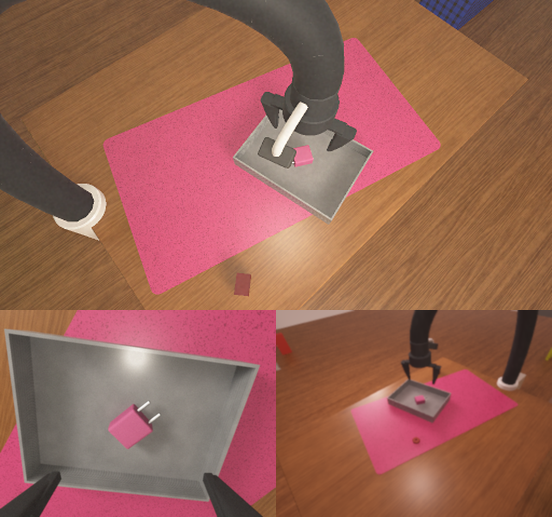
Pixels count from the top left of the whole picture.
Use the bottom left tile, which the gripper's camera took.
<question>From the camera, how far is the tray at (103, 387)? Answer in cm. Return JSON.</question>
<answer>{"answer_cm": 20.5}</answer>
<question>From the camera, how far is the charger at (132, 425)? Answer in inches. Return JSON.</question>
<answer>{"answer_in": 7.8}</answer>
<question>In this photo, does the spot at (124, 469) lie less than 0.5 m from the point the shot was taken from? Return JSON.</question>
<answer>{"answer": true}</answer>
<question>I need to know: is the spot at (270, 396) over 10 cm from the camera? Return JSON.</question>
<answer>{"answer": true}</answer>
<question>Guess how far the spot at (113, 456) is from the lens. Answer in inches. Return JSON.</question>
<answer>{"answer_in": 9.5}</answer>
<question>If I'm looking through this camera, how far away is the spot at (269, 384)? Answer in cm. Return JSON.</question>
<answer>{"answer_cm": 20.7}</answer>
